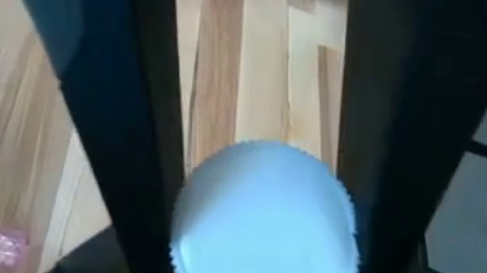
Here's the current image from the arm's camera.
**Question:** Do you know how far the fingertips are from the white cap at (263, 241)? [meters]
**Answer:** 0.04

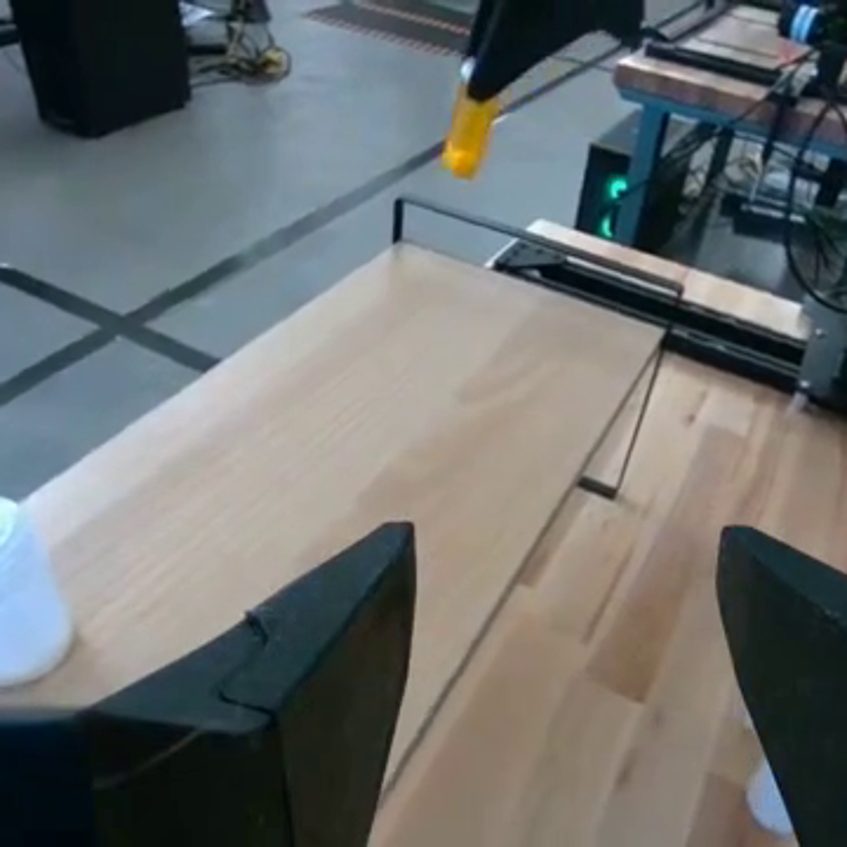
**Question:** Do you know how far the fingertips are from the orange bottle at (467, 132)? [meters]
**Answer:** 0.36

